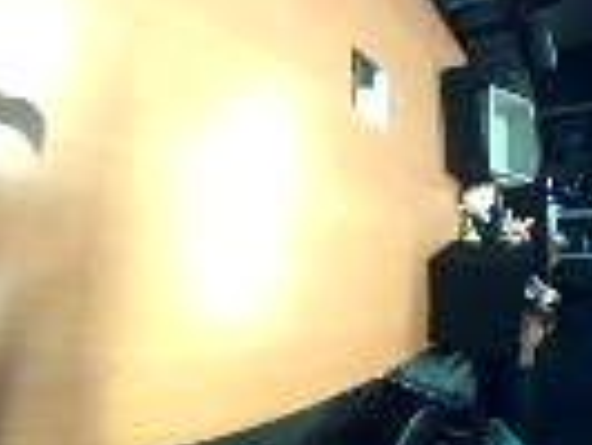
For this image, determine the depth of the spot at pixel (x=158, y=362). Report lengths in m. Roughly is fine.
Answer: 0.40 meters.
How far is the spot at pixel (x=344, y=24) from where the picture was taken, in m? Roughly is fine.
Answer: 0.72 meters.
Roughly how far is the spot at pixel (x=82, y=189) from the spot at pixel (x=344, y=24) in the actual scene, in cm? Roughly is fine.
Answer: 69 centimeters.
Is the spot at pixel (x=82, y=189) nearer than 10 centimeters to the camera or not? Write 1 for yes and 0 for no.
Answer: 0
